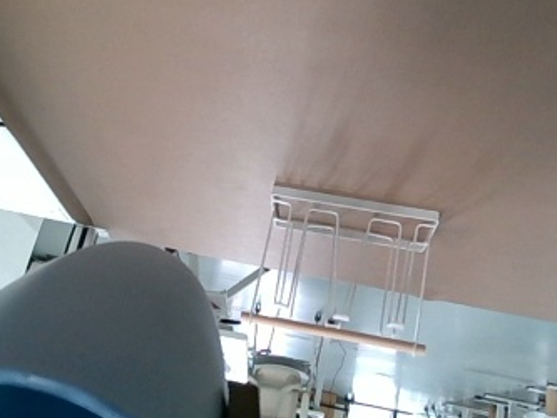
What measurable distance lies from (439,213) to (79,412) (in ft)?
2.41

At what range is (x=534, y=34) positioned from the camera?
0.50 metres

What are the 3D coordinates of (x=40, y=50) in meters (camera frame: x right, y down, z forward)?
(-0.248, -0.165, 0.664)

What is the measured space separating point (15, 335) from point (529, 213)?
78.7 centimetres

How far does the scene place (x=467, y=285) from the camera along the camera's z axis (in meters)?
1.15

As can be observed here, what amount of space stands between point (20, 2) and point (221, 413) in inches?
21.81

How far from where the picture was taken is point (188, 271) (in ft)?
0.58

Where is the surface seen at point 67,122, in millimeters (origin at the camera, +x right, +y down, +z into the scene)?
(-272, -111, 827)

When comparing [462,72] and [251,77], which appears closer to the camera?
[462,72]

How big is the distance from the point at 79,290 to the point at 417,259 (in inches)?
36.41

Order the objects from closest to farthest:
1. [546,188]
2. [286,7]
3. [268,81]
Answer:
1. [286,7]
2. [268,81]
3. [546,188]

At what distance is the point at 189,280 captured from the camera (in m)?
0.17

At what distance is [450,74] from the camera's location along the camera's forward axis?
0.57 metres

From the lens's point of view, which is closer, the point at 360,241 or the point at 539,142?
the point at 539,142

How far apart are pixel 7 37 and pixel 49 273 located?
1.915 feet

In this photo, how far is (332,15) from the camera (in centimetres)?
52.6

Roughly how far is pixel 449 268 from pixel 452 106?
1.717 feet

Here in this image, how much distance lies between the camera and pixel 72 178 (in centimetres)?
102.0

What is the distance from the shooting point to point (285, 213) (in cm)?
96.2

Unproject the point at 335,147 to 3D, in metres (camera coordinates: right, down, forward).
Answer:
(0.065, -0.071, 0.750)

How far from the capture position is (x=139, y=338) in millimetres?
130

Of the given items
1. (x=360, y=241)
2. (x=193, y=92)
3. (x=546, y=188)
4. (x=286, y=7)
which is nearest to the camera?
(x=286, y=7)

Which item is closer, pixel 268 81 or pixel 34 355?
pixel 34 355
